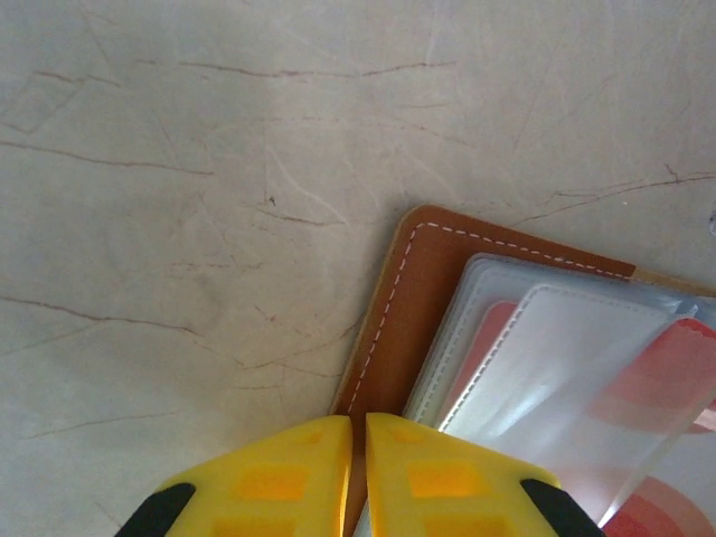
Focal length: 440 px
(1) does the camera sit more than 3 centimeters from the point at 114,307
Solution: yes
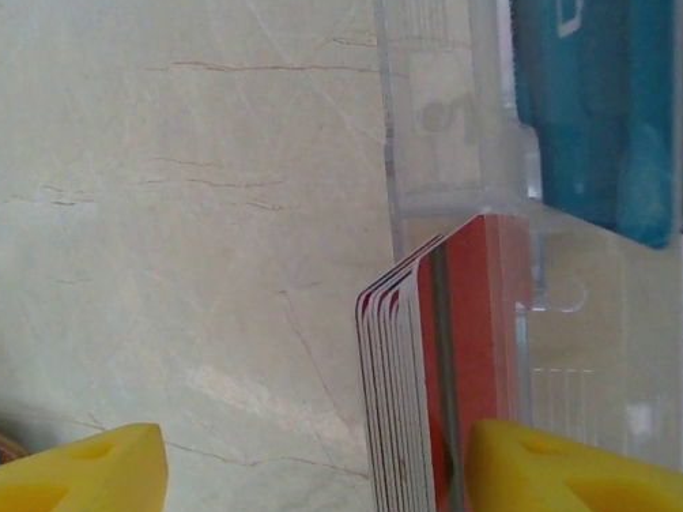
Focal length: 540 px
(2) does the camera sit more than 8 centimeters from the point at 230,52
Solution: yes
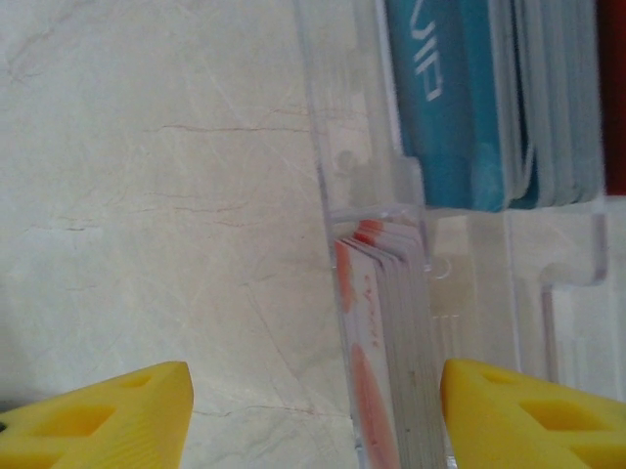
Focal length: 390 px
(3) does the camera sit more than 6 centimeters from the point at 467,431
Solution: yes
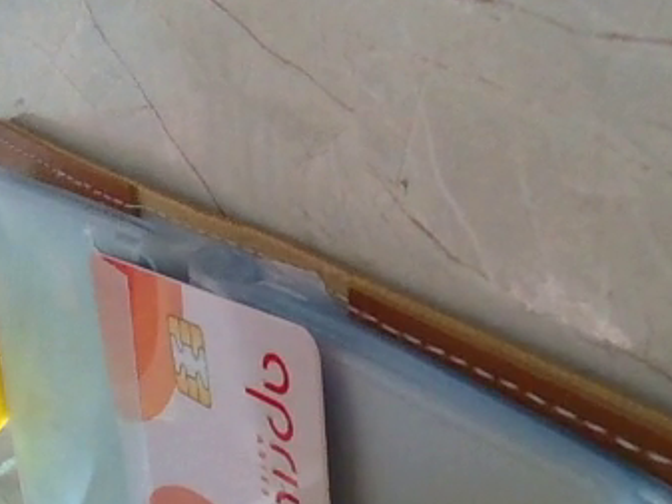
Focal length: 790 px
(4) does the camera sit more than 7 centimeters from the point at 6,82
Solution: yes
